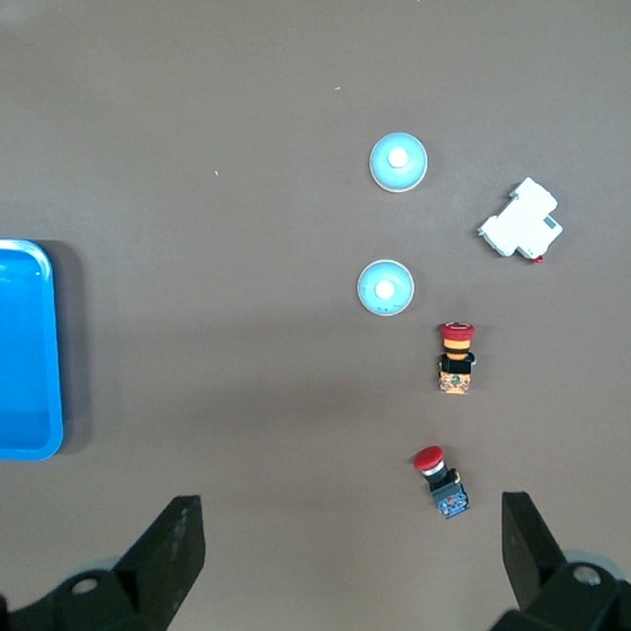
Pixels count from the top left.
- the light-blue round dome located at (398,157) vertical displacement from end effector boresight, wrist camera: Up: 19 centimeters
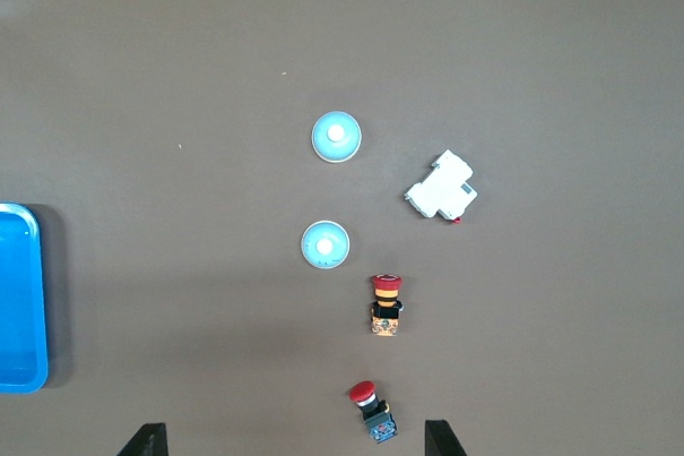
- the light-blue round dome located at (336,131) vertical displacement from end effector boresight, wrist camera: Up: 19 centimeters
